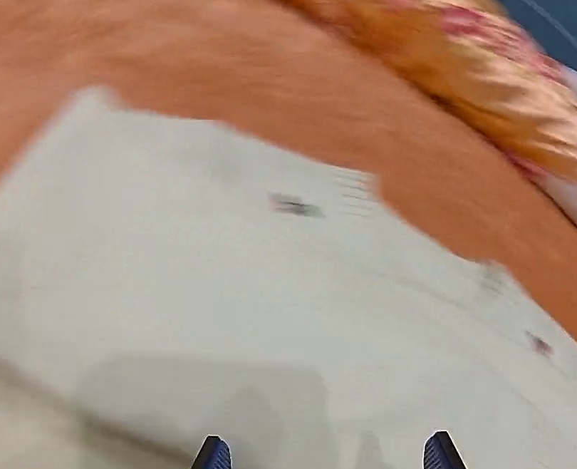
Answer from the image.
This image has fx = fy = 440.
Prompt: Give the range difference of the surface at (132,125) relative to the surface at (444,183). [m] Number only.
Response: -0.20

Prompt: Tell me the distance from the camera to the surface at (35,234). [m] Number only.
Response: 0.17

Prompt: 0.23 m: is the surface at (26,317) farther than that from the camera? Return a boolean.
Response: false

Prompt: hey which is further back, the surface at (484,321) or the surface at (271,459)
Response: surface at (484,321)

